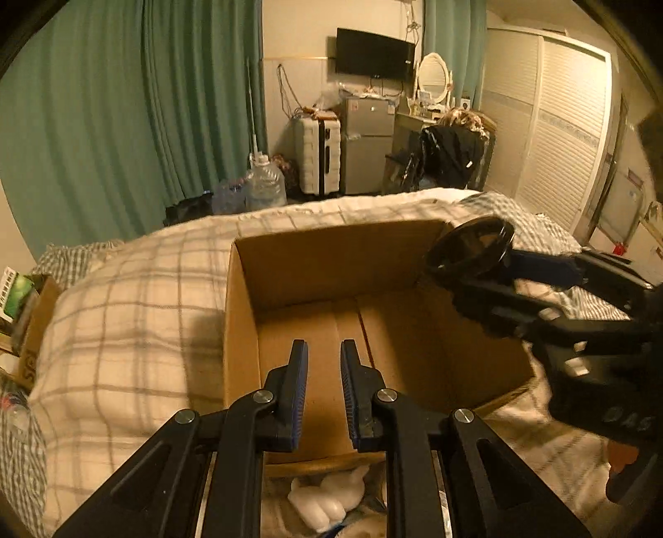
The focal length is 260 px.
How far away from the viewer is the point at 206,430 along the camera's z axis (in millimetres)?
63

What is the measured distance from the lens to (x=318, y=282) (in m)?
0.271

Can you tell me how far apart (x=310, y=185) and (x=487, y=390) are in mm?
1832

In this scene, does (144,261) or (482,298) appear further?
(144,261)

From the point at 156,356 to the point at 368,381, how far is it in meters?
0.203

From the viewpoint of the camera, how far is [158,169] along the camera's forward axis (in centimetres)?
158.9

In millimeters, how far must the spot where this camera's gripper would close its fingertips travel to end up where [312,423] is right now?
127

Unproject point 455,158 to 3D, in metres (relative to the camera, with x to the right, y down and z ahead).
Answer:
(0.701, -0.658, 1.095)

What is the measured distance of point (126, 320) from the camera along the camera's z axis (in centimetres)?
20.3

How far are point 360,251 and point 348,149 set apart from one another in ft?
5.649

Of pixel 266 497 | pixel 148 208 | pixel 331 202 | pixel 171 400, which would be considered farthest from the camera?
pixel 148 208

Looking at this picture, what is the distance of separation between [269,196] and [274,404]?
5.213 ft

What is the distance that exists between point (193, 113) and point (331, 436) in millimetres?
2219

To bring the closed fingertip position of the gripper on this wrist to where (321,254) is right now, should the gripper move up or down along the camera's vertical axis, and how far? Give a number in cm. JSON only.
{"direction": "up", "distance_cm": 6.2}

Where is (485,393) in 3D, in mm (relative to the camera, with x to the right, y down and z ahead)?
(152, 103, 185)

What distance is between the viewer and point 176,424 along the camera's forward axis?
60mm

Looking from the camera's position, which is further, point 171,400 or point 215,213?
point 215,213

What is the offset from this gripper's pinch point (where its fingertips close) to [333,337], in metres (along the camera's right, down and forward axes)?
(0.012, 0.024, 0.141)

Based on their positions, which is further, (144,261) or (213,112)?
(213,112)

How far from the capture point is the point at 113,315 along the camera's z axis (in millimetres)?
201

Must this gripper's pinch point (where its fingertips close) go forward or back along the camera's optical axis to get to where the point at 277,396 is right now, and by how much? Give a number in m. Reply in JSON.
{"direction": "back", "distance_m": 0.050}

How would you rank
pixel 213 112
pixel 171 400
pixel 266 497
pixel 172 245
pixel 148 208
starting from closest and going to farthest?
pixel 266 497
pixel 171 400
pixel 172 245
pixel 148 208
pixel 213 112

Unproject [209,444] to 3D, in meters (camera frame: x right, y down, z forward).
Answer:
(-0.034, 0.049, 0.060)

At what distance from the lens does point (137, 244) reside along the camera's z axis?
0.361 metres

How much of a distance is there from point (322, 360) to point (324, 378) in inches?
0.78

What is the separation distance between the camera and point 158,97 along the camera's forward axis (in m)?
1.253

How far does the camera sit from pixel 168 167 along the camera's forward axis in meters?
1.652
